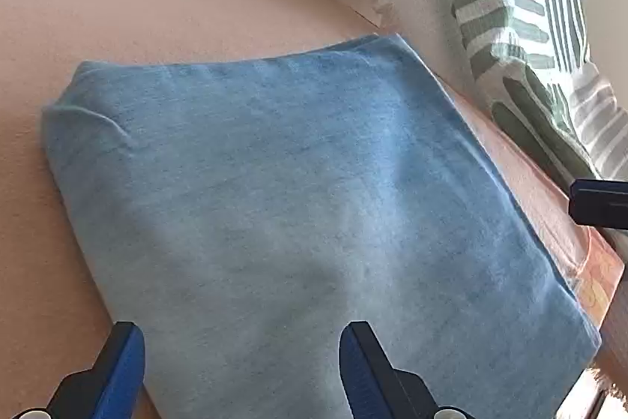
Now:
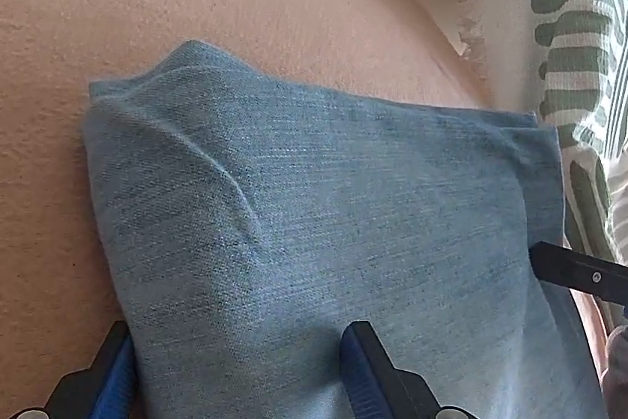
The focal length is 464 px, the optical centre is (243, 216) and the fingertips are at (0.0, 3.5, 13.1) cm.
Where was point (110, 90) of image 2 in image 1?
[47, 110]
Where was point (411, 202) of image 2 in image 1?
[267, 122]
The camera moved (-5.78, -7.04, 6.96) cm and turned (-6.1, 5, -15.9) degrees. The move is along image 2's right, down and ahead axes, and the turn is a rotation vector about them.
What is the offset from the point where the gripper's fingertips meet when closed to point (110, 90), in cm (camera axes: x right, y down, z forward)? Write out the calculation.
Match in image 1: (47, 110)
Lens distortion: too large to triangulate
Depth by eye ≈ 14.5 cm
Right of the camera ≈ -4.4 cm
Down from the camera ≈ -4.2 cm
Offset = (right, down, depth) - fingertips = (-4.4, -4.2, 14.5) - (0.0, 3.5, 13.1) = (-4.4, -7.7, 1.4) cm
Would the fingertips close on that exact spot? no
